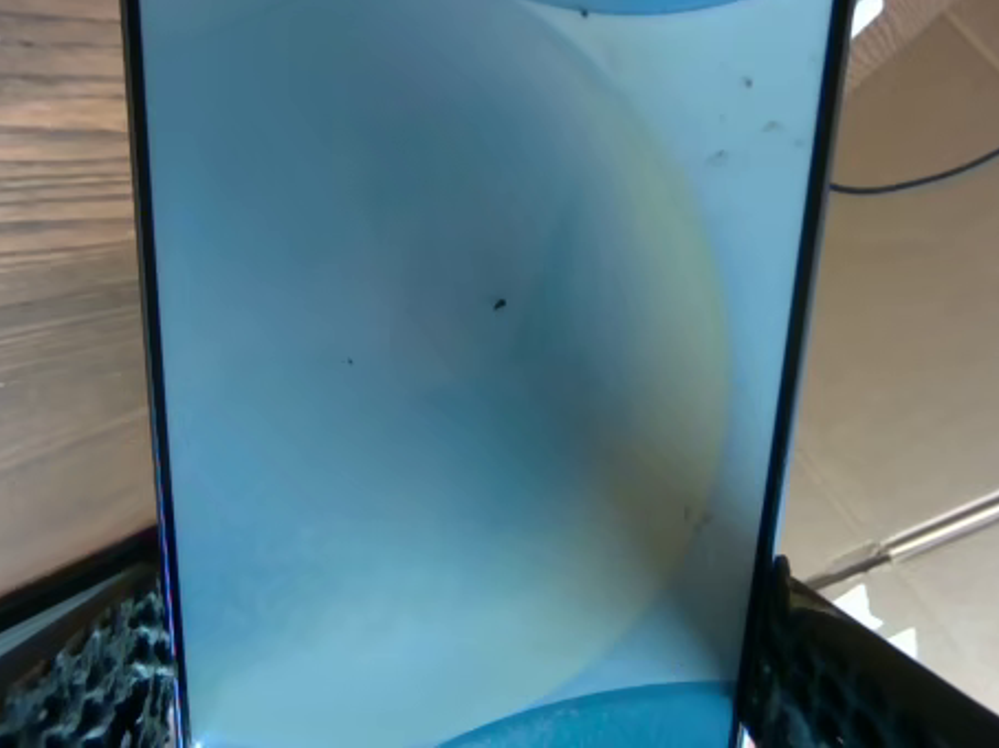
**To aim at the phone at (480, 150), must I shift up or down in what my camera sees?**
Up

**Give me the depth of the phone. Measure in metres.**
0.073 meters

